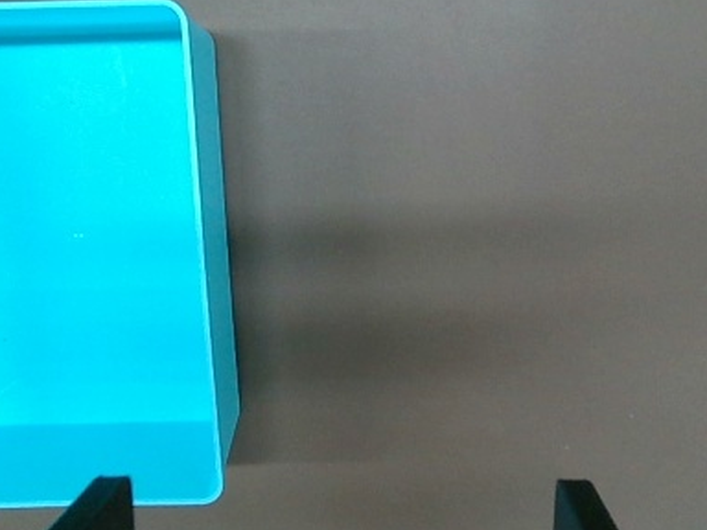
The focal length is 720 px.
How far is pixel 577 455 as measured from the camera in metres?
0.575

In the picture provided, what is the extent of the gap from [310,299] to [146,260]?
126mm

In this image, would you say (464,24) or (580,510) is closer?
(580,510)

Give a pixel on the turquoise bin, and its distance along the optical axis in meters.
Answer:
(205, 232), 0.446 meters

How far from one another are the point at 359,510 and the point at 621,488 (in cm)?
21.4

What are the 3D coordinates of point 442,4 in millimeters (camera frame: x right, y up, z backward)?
(63, 183, -488)

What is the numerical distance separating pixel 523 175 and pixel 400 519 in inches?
11.75

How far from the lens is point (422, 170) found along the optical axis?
52.0 centimetres

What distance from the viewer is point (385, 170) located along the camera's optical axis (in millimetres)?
521

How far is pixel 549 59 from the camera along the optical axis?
49.5cm

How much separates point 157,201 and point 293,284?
0.387 ft

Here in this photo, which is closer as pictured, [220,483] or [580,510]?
[580,510]

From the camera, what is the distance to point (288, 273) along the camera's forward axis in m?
0.545

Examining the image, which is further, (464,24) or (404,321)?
(404,321)

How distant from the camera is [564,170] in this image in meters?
0.516

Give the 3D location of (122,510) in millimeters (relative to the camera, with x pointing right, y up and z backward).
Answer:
(-47, -50, -152)

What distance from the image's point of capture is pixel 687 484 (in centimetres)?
57.9

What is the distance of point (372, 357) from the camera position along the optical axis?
1.837 feet
